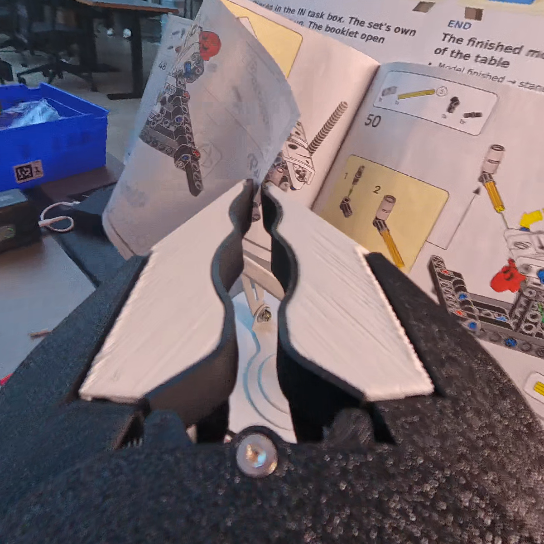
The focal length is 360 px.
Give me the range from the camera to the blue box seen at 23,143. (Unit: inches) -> That's 19.4 inches.
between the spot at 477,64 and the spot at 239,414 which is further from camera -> The farther one is the spot at 239,414.
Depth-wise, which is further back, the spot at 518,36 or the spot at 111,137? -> I'd go with the spot at 111,137.
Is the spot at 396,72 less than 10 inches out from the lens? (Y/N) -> Y.
